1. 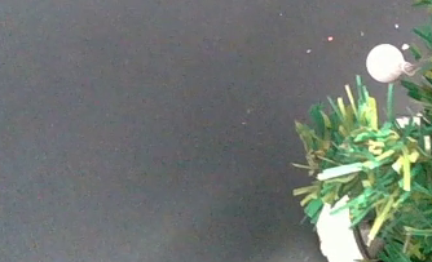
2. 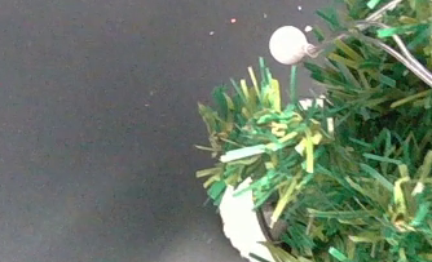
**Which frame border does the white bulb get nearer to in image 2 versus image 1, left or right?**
left

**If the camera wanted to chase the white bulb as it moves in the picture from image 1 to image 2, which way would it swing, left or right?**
left

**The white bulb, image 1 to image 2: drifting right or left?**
left

